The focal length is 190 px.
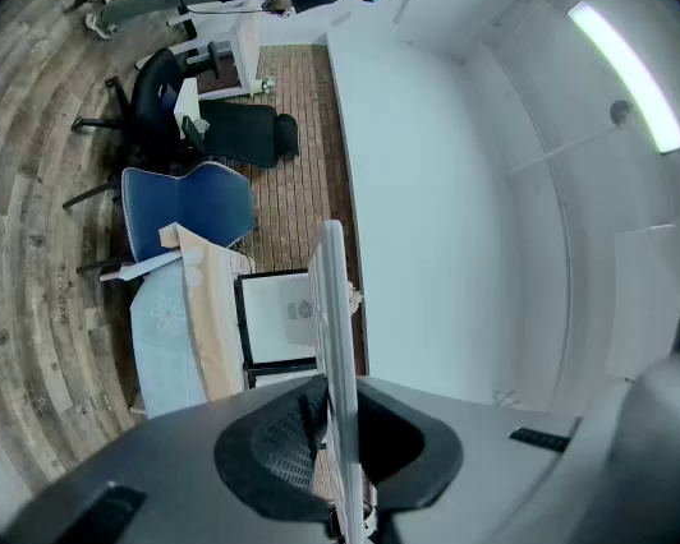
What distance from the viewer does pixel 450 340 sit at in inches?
53.60

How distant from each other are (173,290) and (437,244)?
1589 millimetres

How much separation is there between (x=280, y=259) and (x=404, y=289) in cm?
87.8

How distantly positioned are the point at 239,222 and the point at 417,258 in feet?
3.85

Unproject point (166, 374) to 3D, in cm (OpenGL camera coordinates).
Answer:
(-71.7, -42.7, -56.8)

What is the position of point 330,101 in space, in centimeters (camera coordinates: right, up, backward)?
(-6.8, 152.6, -140.2)

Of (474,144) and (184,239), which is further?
(474,144)

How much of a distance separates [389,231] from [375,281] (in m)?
0.35

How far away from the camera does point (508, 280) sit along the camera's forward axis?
58.96 inches

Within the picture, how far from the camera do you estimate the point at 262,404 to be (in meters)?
0.07

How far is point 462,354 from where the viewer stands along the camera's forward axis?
1381 millimetres

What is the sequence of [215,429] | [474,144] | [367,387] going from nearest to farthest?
[215,429] → [367,387] → [474,144]

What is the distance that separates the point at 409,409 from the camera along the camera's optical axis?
2.50 inches

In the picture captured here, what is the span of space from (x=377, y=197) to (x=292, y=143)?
28.07 inches

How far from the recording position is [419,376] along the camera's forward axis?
1.31m

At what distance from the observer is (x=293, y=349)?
0.95 meters

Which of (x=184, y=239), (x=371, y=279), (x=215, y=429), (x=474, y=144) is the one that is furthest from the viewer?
(x=474, y=144)

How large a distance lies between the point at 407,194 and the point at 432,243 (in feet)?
1.31

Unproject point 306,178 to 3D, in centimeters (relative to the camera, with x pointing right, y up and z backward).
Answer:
(-24.6, 70.0, -133.9)

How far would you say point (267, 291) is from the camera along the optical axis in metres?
1.02

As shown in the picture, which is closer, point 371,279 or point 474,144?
point 371,279

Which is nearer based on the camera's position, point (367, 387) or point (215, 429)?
point (215, 429)

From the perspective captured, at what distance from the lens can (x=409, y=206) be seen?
1320 millimetres
